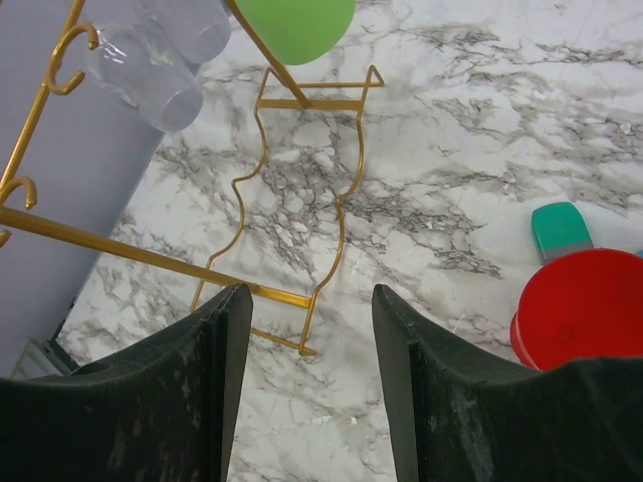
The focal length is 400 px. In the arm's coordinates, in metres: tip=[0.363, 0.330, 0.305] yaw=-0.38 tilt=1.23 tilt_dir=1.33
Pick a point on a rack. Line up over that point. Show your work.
Rack: pixel (18, 220)
Spot straight below the gripper: (431, 347)
Offset right in the picture ≈ -0.130 m
Offset up in the picture ≈ 0.041 m
Picture right, in the arm's axes = (cos(yaw), sin(yaw)) = (cos(-0.38), sin(-0.38)) = (0.929, -0.371)
Picture up, in the arm's axes = (-sin(yaw), cos(yaw)) = (0.371, 0.929)
Move = offset right · picture right + offset up · picture up = -0.130 · (0.929, -0.371) + 0.041 · (0.371, 0.929) = (-0.106, 0.086) m
New position = tip + move = (0.363, 0.330) + (-0.106, 0.086) = (0.257, 0.416) m
Length of the move = √((-0.106)² + 0.086²) = 0.136 m
Lined up before the move (within 0.02 m)? 0.136 ≥ 0.02, so no
